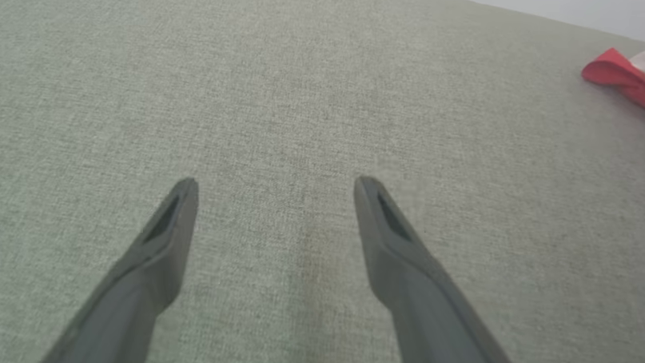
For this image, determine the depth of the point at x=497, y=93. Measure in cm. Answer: Depth: 26.0 cm.
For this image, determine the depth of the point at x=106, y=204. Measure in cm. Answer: Depth: 15.2 cm.
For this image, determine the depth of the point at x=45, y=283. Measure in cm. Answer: Depth: 13.0 cm.
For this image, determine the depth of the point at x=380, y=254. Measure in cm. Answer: Depth: 8.7 cm.
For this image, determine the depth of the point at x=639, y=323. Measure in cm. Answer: Depth: 17.4 cm.
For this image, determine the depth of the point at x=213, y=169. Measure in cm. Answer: Depth: 17.3 cm.
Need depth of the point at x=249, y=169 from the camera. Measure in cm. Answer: Around 17.7 cm.
